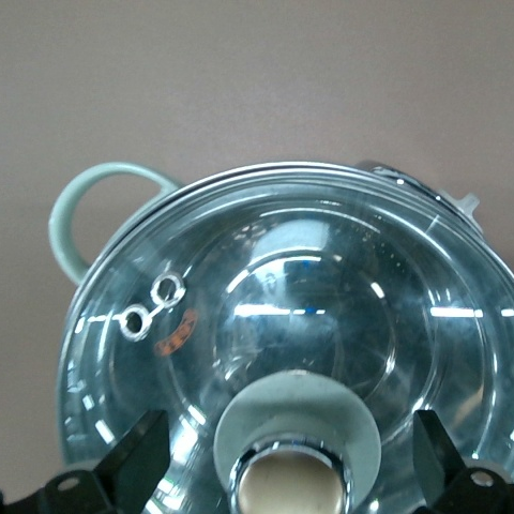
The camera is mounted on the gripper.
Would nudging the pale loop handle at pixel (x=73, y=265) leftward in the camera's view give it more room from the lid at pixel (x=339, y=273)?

yes

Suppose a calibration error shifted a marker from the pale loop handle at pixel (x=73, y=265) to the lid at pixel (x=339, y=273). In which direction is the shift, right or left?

right

